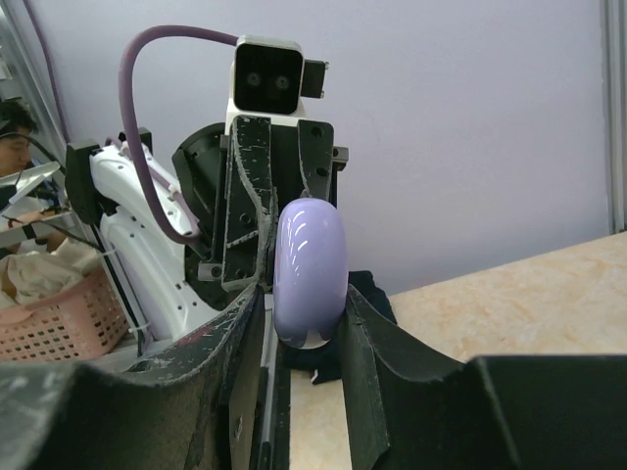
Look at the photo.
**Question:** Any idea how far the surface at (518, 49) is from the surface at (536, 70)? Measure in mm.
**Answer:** My estimate is 53 mm.

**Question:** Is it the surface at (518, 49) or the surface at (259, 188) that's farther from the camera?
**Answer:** The surface at (518, 49) is further.

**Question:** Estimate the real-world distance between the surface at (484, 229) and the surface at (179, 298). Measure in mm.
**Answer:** About 611 mm apart.

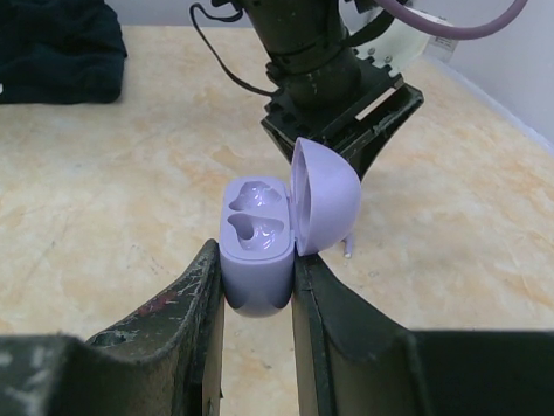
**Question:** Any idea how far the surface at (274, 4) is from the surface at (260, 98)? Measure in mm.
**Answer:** My estimate is 311 mm.

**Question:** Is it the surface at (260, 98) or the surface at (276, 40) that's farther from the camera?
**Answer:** The surface at (260, 98) is further.

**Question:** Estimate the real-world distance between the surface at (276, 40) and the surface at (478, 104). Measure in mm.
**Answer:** About 531 mm apart.

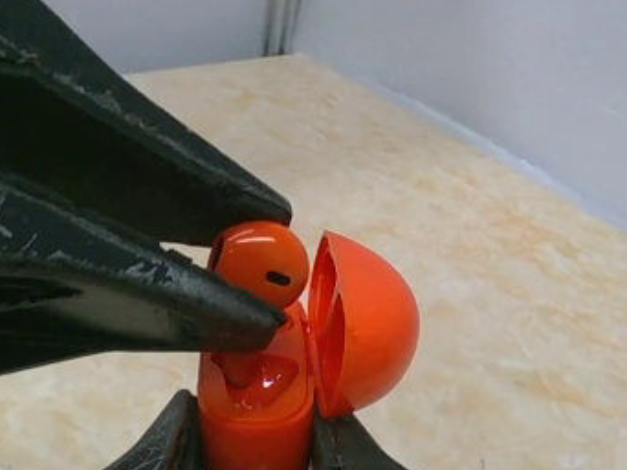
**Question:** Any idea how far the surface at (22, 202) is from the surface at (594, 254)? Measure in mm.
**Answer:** My estimate is 608 mm.

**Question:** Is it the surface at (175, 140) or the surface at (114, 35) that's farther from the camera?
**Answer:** The surface at (114, 35) is further.

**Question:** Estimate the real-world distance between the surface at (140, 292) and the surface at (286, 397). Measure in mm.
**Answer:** About 37 mm apart.

